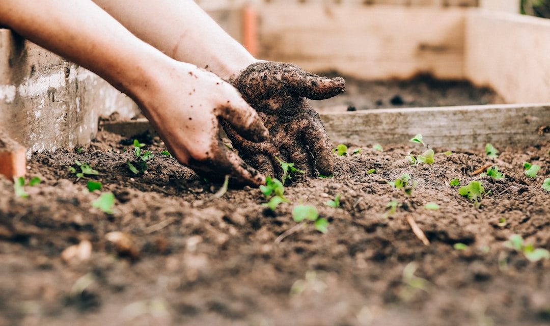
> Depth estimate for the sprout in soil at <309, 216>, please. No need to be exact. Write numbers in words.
Sixty centimetres
